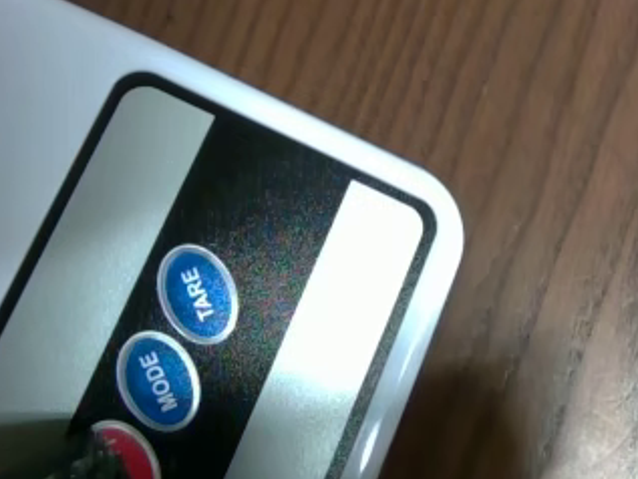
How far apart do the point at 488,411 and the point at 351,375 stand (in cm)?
3.3

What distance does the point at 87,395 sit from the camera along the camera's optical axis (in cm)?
10.2

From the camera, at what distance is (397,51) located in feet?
0.437

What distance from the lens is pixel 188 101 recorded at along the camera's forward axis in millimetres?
108

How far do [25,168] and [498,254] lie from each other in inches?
3.26

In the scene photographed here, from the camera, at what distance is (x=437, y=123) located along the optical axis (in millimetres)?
131

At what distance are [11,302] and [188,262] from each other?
0.082 ft

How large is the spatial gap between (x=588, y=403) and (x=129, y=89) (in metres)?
0.101

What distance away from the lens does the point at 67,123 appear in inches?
4.17

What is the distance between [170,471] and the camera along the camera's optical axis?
0.103m

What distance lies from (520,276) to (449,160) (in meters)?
0.027

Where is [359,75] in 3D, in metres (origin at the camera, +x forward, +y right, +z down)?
(0.132, 0.008, -0.033)

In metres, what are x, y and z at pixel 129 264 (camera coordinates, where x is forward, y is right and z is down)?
(0.105, -0.028, 0.004)

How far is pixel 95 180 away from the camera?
0.105m

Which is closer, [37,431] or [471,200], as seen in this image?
[37,431]

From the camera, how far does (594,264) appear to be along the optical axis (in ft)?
0.419

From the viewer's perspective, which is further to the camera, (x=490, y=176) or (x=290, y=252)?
(x=490, y=176)

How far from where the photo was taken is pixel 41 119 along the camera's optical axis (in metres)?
0.106

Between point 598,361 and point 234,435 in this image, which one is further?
point 598,361

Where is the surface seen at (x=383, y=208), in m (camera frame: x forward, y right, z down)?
(0.111, 0.011, -0.005)

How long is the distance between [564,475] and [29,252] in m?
0.102
